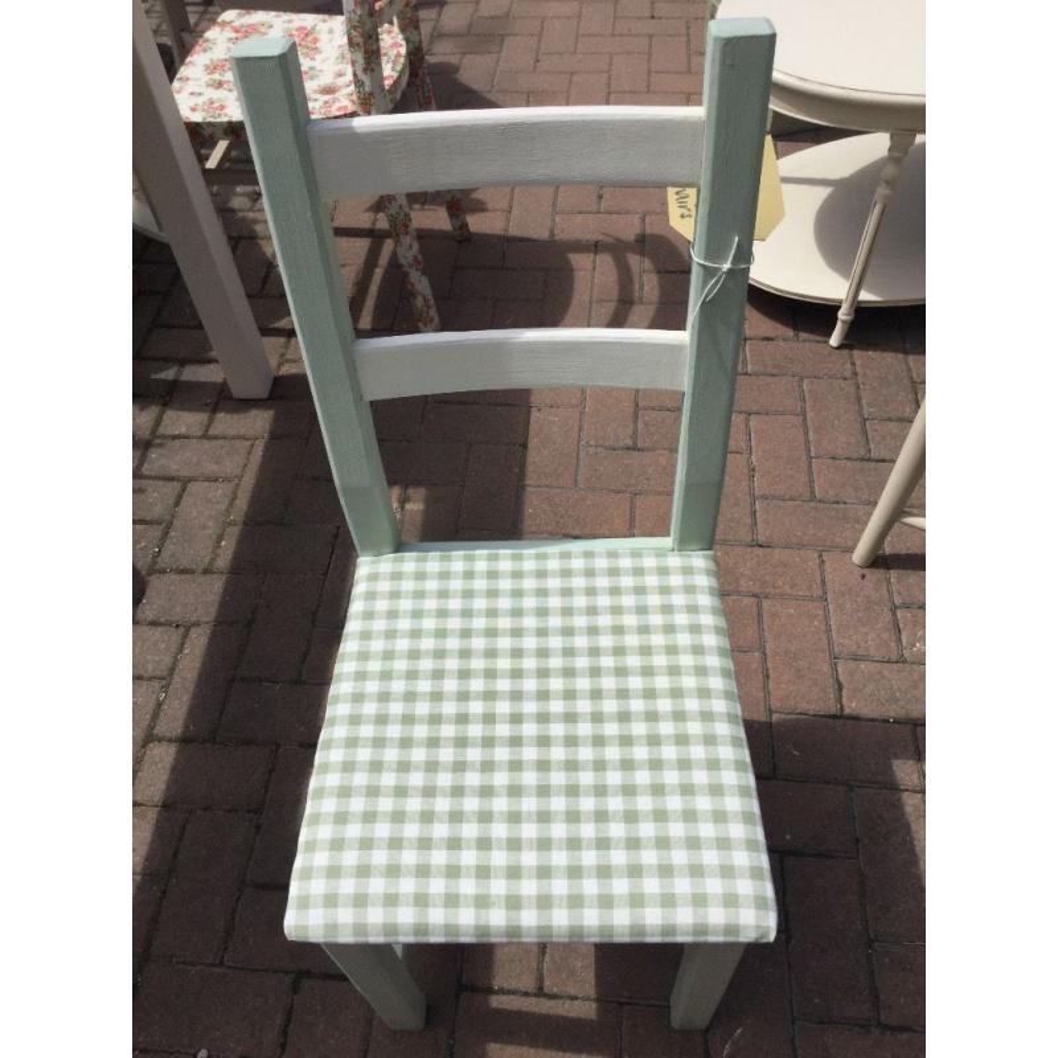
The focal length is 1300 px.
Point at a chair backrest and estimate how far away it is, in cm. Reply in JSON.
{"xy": [507, 162], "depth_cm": 105.0}
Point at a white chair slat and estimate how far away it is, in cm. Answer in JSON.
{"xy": [507, 147], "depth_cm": 104.3}
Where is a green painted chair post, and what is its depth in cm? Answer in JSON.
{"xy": [718, 249], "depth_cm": 107.0}
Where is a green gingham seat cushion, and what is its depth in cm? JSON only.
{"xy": [532, 755], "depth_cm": 115.7}
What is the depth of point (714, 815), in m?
1.11
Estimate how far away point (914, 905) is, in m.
1.52
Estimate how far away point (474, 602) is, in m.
1.26
